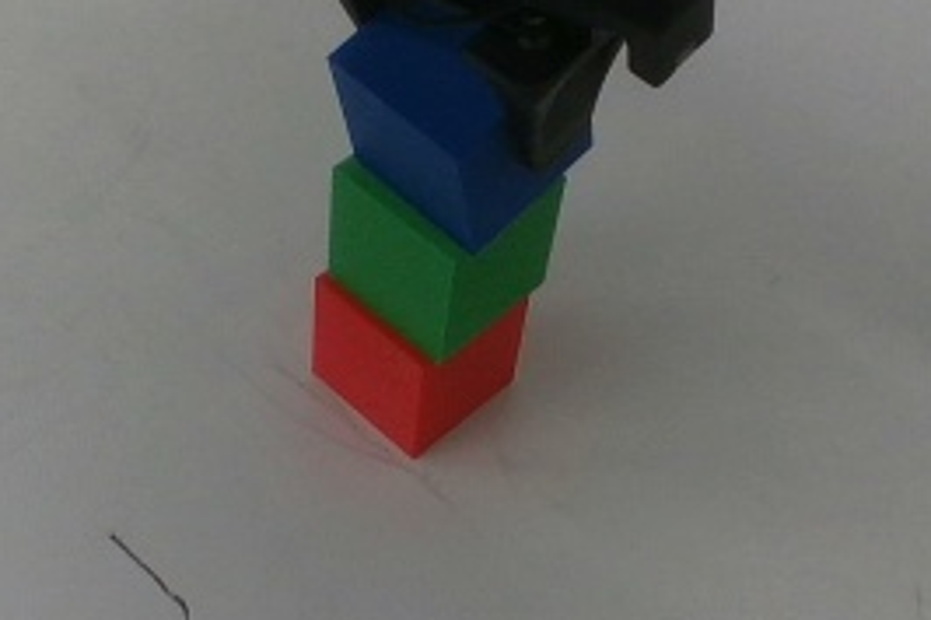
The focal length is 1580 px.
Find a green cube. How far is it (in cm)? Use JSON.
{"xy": [439, 288], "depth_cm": 45.5}
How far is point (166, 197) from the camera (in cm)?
57.9
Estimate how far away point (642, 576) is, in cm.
50.1
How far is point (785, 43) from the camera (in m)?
0.664
